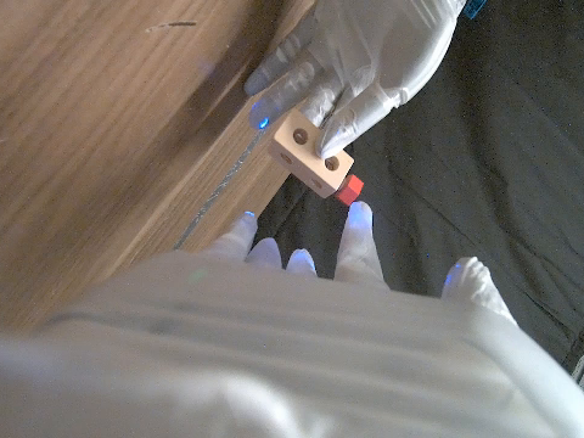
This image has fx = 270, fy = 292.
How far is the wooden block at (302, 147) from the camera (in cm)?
19.3
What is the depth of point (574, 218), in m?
0.700
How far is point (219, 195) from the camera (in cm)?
37.2
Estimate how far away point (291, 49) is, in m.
0.245
